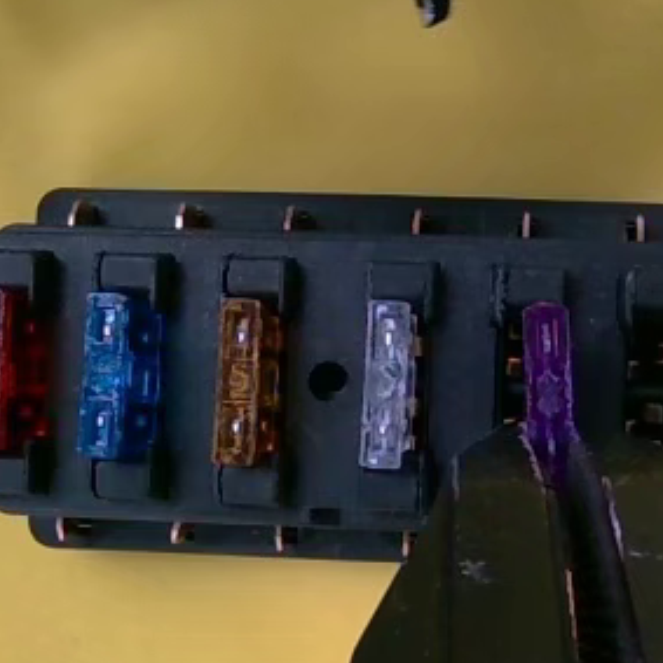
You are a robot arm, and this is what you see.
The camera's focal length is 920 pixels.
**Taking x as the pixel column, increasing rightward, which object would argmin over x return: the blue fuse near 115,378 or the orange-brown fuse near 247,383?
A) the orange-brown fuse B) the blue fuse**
B)

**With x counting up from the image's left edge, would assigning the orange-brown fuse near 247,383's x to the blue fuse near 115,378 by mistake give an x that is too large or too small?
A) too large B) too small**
A)

